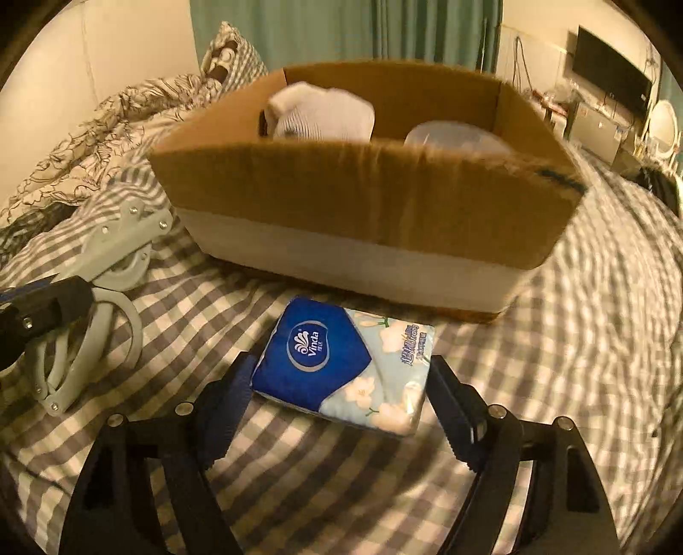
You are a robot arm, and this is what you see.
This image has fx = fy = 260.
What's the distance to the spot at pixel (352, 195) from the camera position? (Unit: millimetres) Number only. 92
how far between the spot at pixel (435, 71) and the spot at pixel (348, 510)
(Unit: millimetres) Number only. 313
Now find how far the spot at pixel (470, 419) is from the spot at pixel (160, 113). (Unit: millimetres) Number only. 632
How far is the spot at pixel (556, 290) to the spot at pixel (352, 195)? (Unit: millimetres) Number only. 159
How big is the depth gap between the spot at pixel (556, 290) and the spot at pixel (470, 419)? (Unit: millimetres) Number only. 72
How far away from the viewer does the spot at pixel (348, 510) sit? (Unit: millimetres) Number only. 90
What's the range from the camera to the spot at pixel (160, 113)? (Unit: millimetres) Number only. 352
